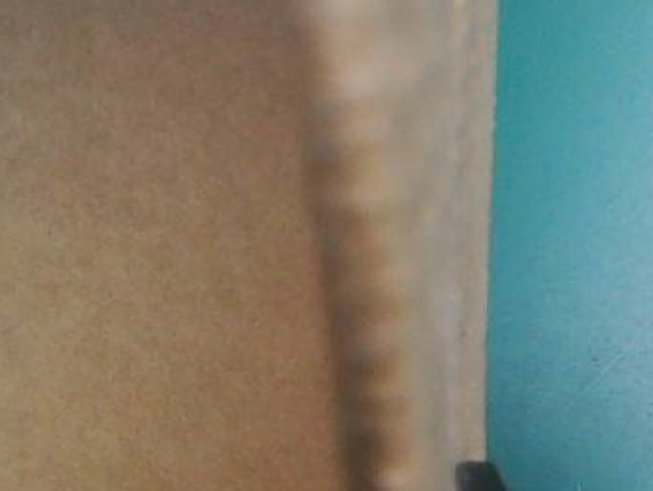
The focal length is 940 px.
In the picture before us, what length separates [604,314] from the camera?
0.385m

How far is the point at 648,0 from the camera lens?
1.418 feet

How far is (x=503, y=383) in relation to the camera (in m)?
0.388

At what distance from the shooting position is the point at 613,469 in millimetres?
361

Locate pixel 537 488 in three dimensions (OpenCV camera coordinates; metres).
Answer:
(0.084, 0.097, 0.368)

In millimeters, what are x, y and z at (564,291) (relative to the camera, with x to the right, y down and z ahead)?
(101, 19, 394)

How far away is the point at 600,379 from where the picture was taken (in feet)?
1.231

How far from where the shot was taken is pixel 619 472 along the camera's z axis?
0.359 m

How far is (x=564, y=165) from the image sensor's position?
41.6 centimetres

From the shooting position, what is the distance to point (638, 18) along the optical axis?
0.430 m

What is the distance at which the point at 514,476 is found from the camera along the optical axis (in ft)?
1.223

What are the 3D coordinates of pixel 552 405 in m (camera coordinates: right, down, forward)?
(0.092, 0.066, 0.378)

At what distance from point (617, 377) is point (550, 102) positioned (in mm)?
133
